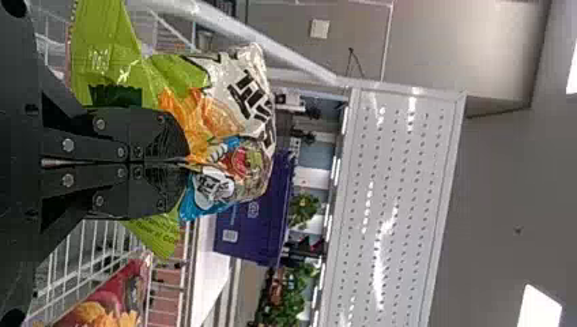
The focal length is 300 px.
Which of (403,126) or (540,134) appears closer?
(403,126)

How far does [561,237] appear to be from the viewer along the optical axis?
5.505ft

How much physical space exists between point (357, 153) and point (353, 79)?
123 millimetres

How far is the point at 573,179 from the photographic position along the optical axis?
1653mm

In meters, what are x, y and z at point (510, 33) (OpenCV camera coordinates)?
(1.553, -0.900, 2.037)

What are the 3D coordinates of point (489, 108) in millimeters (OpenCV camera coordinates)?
(1600, -431, 2331)

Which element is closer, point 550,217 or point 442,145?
point 442,145

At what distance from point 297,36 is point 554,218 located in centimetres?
202.4

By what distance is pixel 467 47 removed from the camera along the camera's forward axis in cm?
206.3

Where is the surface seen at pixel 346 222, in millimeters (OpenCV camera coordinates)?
(101, 106, 516)

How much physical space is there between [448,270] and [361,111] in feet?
9.795

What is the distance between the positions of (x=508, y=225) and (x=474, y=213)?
17.07 inches

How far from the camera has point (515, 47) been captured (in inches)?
80.18

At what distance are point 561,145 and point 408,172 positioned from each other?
1.920m

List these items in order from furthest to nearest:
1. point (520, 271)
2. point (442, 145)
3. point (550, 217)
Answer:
point (520, 271) → point (550, 217) → point (442, 145)

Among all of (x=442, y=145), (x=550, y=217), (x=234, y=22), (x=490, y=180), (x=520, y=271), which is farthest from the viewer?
(x=490, y=180)

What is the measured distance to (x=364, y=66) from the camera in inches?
84.29

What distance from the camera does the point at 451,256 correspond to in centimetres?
285.2

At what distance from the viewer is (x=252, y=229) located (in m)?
1.411

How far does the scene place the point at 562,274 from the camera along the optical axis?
1.637 metres

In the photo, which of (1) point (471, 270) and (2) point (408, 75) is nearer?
(2) point (408, 75)

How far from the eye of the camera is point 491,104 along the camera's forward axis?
2203 mm

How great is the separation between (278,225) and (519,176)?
1.837 m
